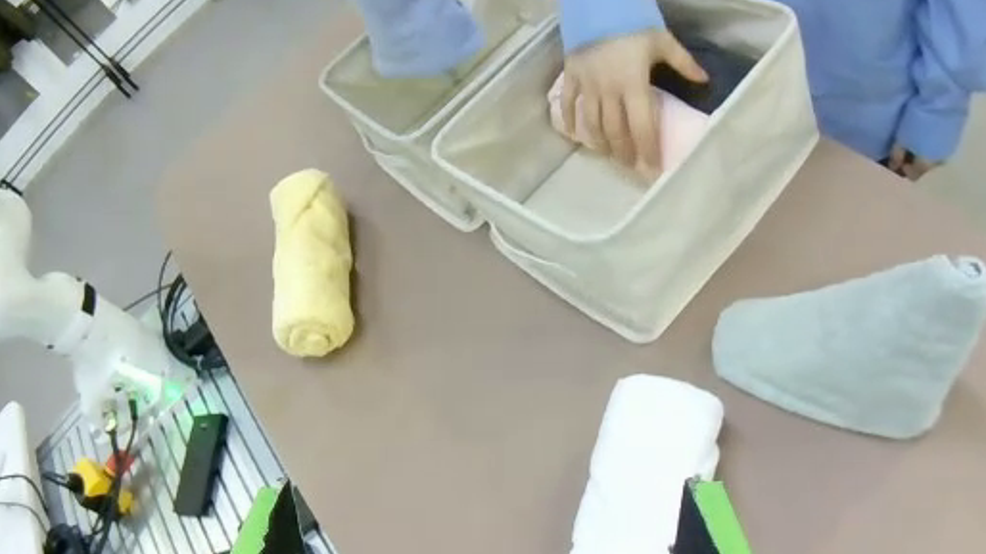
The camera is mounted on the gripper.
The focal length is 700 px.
Quick check: is the yellow roll at (313, 265) less than 5.2 centimeters wide? Reply YES or NO.
Answer:
NO
Getting the yellow roll at (313, 265) to the white roll at (635, 530) means moving it which way on screen, right or left?
Answer:
right
In the wrist camera image, which vertical direction is the yellow roll at (313, 265) from the white roll at (635, 530)? Reply with down or up.
Answer:
up
To reach the grey-green cone, does the yellow roll at (313, 265) need to go left or right, judging by the image?
Answer:
right
In the picture, would the lavender-blue cone towel at (405, 10) be moved right or left to get to the white roll at (635, 530)?
Answer:
right
Is the lavender-blue cone towel at (405, 10) a place that the grey-green cone reaches by moving closer to the camera or farther from the camera?
Answer:
farther
In the image, to move the grey-green cone to the lavender-blue cone towel at (405, 10), is the direction down or up?
Answer:
up
